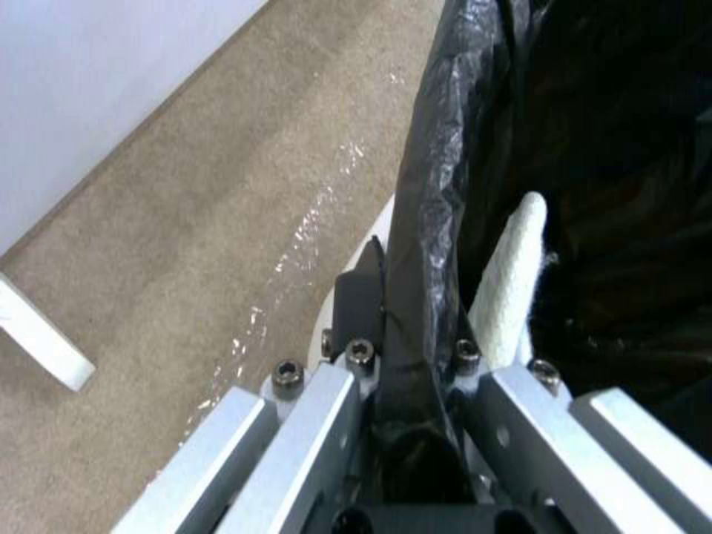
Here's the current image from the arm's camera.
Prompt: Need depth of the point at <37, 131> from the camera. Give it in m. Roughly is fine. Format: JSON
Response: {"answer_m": 0.35}

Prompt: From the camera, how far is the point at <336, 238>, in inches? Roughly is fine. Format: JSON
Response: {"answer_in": 20}

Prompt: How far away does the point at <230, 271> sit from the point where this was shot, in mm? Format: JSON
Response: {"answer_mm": 451}

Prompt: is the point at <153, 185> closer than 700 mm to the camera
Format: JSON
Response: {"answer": true}

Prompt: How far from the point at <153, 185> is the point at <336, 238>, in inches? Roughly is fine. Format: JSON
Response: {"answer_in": 10}

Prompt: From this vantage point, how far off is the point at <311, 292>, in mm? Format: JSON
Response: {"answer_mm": 463}

